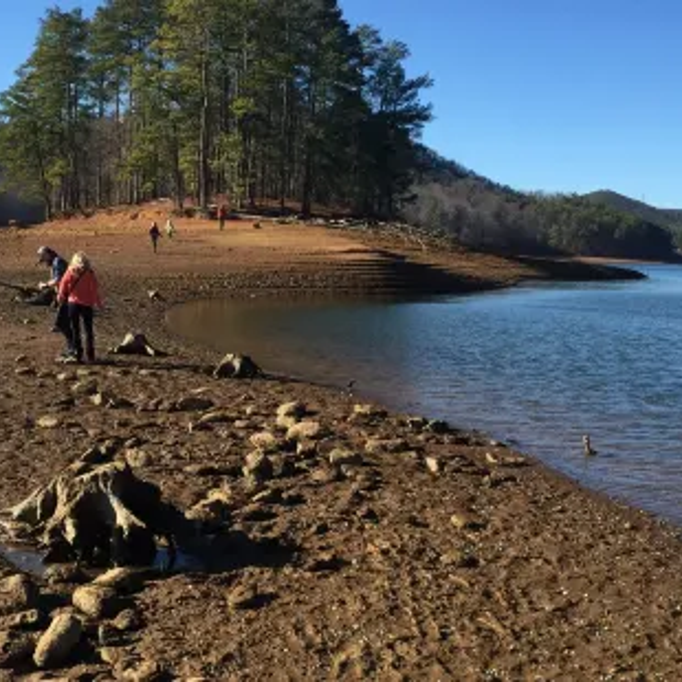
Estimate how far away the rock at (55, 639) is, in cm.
453.1
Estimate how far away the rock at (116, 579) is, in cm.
546.1
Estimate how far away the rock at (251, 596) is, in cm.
529.3
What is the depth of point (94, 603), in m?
5.111
